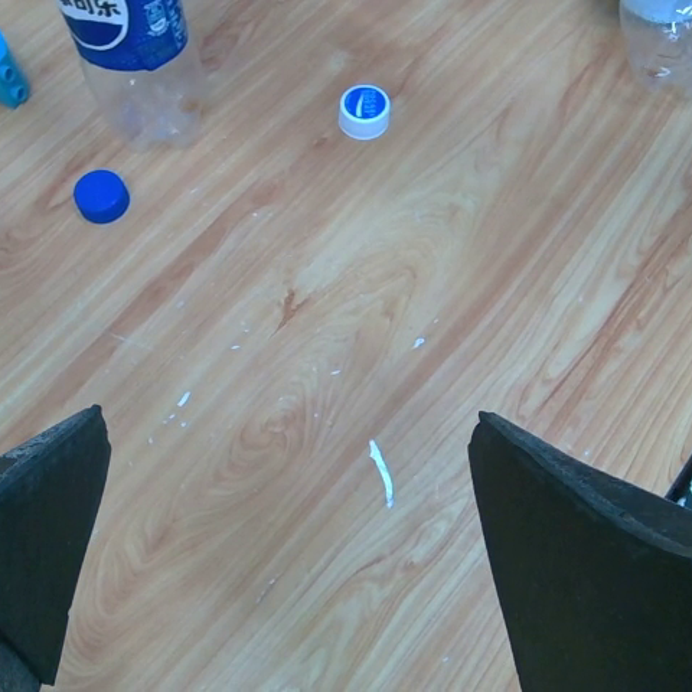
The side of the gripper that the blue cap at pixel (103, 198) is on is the left.
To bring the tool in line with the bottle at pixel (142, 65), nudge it left.
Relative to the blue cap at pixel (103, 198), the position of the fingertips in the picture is lower.
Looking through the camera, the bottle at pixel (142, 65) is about 0.314 m away.
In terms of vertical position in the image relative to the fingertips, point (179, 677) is further down.
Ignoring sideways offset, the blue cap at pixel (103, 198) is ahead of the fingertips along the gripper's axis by 0.210 m.
